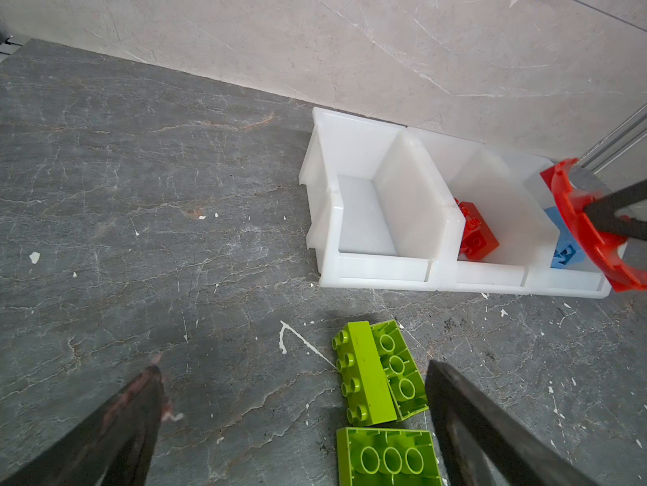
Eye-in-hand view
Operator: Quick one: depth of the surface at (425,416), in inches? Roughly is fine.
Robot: Around 9 inches
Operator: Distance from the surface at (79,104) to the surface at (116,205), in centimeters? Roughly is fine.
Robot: Around 16 centimeters
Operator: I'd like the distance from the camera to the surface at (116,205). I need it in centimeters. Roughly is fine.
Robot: Around 24 centimeters
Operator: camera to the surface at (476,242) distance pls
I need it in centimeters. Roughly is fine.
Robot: Around 35 centimeters
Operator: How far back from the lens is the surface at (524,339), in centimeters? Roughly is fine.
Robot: Around 32 centimeters
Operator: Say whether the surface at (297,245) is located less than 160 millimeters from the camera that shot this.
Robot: No
